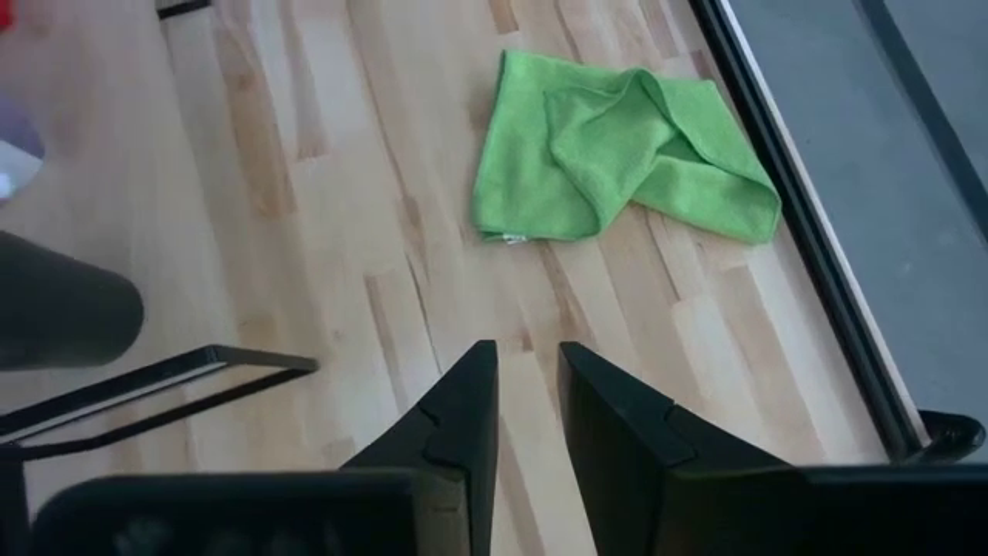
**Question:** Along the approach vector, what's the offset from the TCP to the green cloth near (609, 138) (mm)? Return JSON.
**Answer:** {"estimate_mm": 398}

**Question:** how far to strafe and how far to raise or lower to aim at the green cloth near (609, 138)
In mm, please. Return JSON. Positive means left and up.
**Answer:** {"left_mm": -100, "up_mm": 12}

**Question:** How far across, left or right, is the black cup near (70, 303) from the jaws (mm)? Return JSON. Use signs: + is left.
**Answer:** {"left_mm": 223}

